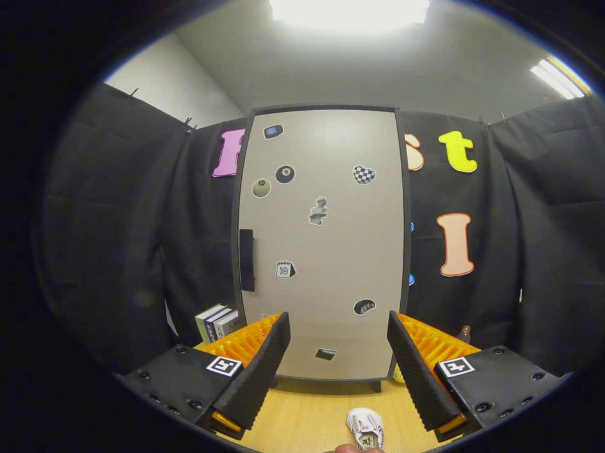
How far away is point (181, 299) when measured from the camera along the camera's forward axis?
0.97 meters

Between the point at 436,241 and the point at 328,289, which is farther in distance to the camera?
the point at 436,241

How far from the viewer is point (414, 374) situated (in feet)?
0.21

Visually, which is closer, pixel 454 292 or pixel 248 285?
pixel 248 285

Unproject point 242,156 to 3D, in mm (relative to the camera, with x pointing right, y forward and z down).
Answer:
(-151, 462, -191)

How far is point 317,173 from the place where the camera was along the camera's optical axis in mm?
419

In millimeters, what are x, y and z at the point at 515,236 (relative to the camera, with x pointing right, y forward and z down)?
(969, 567, 39)

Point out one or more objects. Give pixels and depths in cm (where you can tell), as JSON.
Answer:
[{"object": "small white shoe", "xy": [366, 429]}, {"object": "shoe cabinet", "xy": [321, 245], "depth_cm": 41.0}, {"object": "black handle", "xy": [246, 260], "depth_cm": 41.5}]

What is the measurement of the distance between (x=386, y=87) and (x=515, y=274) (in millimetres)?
2417

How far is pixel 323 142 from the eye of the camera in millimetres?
422

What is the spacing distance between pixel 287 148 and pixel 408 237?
0.34m

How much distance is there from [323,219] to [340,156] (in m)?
0.16

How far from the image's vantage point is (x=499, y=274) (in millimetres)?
592

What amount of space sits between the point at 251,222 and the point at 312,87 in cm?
243.4

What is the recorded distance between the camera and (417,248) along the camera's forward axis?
75.9 centimetres

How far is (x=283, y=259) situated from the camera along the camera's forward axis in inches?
16.67

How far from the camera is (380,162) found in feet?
1.29
